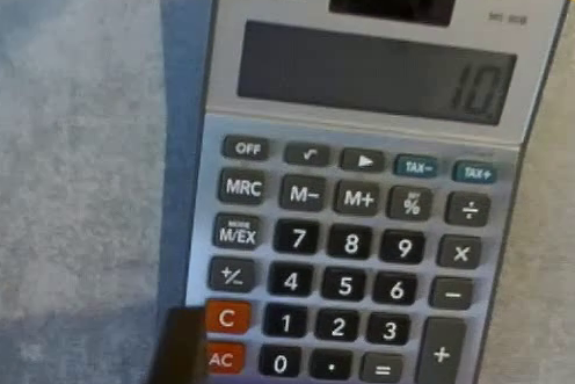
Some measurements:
**If the display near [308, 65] rested centered on top of the calculator, would it hide the calculator from a camera looking straight down?
a: yes
b: no**
b

**Scanning the image from left to right, is the display passed before the grey key near [442, 343]?
a: no
b: yes**
b

**Held up as a printed transparency and seen from its printed side, which side of the display would the grey key near [442, 343] be on, right or left?
a: left
b: right**
b

**With the camera held level facing north, which way from centre lies the calculator, east or west?
a: west
b: east**
b

**Which would take more wrapping paper to cover completely, the calculator or the display?
a: the display
b: the calculator**
b

